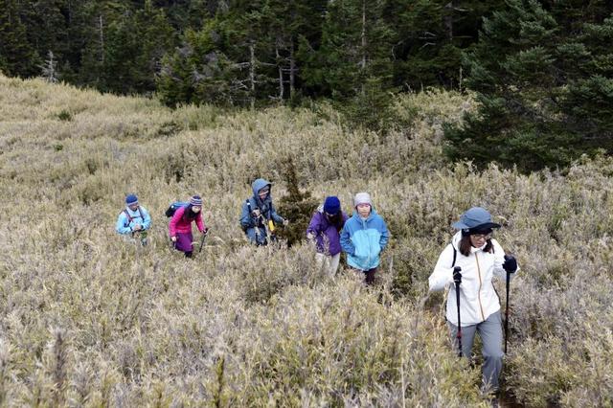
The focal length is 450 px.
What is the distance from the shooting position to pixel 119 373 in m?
3.28

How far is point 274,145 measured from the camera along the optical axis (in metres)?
13.5

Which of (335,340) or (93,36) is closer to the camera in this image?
(335,340)

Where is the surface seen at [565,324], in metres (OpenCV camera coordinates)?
(2.42, 1.12, 4.19)

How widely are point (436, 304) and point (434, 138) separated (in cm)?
767

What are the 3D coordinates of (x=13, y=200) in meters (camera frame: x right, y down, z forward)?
(-7.53, -0.09, 11.55)

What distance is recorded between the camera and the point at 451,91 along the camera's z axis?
15.3m

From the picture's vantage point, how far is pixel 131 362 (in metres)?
3.52

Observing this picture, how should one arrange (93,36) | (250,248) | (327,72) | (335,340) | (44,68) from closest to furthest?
(335,340), (250,248), (327,72), (44,68), (93,36)

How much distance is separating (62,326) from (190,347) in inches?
50.5

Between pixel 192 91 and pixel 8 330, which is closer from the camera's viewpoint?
pixel 8 330

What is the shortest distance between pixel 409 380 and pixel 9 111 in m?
24.6

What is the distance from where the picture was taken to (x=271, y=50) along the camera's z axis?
782 inches

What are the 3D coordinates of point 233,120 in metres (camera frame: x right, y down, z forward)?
(-2.82, -3.23, 17.30)

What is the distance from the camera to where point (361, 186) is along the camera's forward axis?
9.85 meters

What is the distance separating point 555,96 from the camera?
32.8 ft

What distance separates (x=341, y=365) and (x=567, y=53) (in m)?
9.23

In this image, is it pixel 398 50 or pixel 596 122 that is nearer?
pixel 596 122

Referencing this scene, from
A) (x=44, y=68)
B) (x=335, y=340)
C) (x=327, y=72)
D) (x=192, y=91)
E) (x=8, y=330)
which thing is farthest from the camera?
(x=44, y=68)

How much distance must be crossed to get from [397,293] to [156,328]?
9.89ft

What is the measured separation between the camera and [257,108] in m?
19.7

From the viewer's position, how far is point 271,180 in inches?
468

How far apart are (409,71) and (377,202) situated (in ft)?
40.5
